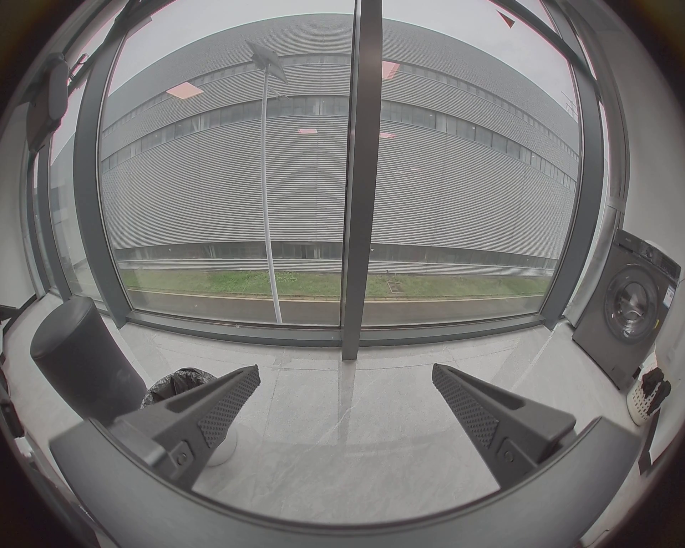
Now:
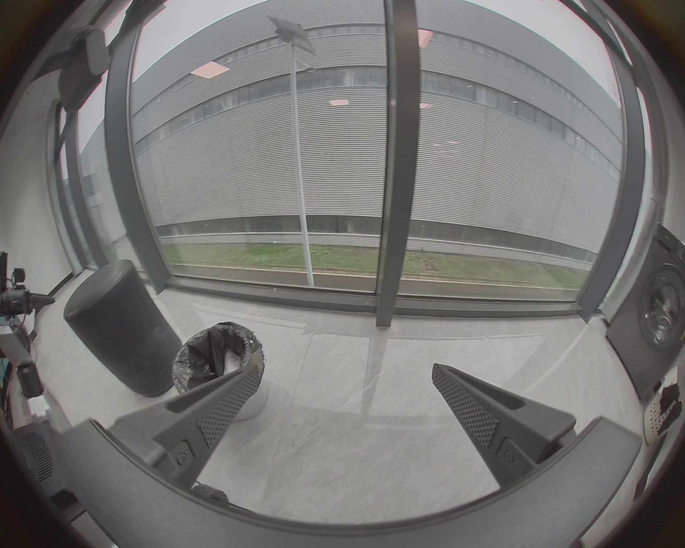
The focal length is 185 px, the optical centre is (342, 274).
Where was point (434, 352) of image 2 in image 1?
[402, 380]
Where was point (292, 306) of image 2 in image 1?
[256, 344]
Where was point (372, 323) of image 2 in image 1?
[338, 357]
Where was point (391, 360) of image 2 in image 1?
[360, 394]
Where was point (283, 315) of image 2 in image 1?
[248, 354]
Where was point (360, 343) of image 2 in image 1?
[328, 379]
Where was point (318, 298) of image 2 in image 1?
[282, 334]
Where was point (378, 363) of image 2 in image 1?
[347, 398]
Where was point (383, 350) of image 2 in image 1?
[351, 385]
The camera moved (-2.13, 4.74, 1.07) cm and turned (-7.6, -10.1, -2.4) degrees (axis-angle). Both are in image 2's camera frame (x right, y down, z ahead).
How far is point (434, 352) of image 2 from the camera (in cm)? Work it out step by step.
In image 1: (402, 380)
Lens distortion: too large to triangulate
Depth ≈ 65.1 cm
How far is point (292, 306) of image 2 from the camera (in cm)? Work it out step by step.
In image 1: (256, 344)
Lens distortion: too large to triangulate
Depth ≈ 89.2 cm
